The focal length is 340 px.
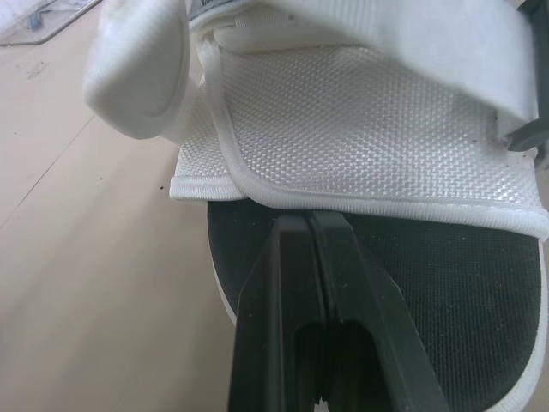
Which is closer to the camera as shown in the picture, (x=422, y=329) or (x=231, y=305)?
(x=422, y=329)

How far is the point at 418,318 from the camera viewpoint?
8.0 cm

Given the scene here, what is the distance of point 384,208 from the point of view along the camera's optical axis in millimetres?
84

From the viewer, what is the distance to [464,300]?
0.266 ft

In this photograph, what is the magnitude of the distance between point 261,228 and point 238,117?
35 millimetres

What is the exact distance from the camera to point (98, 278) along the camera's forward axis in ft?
0.526

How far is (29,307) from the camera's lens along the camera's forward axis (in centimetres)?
16.3

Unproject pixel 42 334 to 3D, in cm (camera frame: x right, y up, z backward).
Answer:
(-10.4, -5.7, -14.9)

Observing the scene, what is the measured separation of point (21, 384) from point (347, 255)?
14.9 cm

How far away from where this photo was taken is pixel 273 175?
9.4 cm

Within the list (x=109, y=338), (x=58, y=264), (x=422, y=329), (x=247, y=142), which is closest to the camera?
(x=422, y=329)

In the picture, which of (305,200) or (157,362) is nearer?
(305,200)

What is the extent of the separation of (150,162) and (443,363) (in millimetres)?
191

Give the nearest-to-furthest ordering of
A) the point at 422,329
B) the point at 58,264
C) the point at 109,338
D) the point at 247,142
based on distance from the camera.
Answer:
the point at 422,329 → the point at 247,142 → the point at 109,338 → the point at 58,264

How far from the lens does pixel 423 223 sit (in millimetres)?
88

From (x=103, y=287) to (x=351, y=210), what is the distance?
12.6 cm

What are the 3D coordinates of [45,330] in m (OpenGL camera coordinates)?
(-0.103, -0.056, -0.150)

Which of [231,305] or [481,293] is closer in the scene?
[481,293]

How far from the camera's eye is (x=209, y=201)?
4.44 inches

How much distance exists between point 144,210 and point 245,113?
0.104m

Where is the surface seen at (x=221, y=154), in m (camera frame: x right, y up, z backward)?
(-0.017, 0.016, -0.105)

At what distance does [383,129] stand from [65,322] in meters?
0.154

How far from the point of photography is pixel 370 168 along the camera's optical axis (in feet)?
0.283
